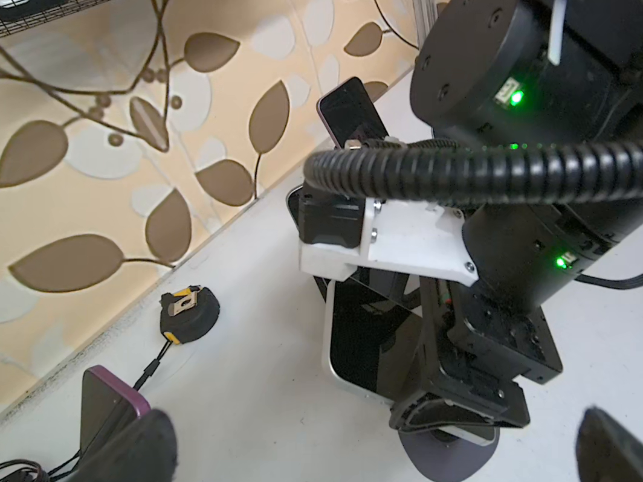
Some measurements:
**Question:** If I flick the purple-edged phone at [114, 404] sideways toward whichever left-or-right border of the image is closest, does it go right or left? Return JSON.
**Answer:** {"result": "left"}

**Question:** To widen the gap between the dark phone at [348, 113] and the purple-edged phone at [114, 404] by nudging only the purple-edged phone at [114, 404], which side of the purple-edged phone at [114, 404] do you touch, right or left, in the camera's view? Return JSON.
**Answer:** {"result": "right"}

**Question:** A scan reads the image's pixels row by row starting from the bottom. Which does it reach first, the purple-edged phone at [114, 404] or the dark phone at [348, 113]? Return JSON.
**Answer:** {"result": "the purple-edged phone"}

